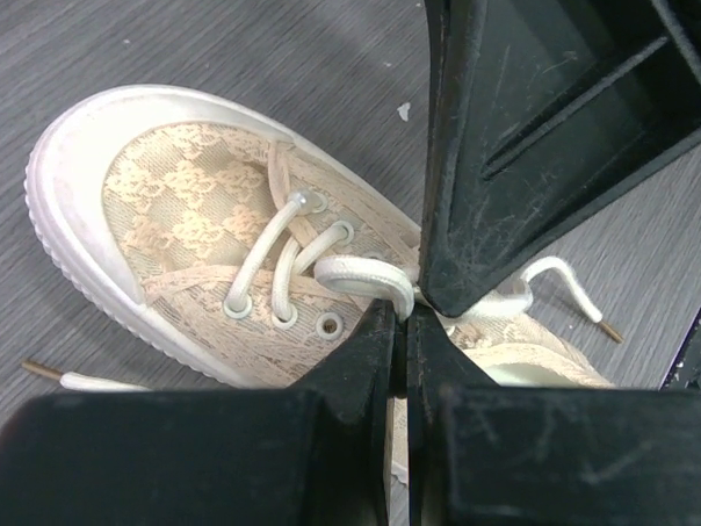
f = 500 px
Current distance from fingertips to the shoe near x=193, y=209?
8.4 cm
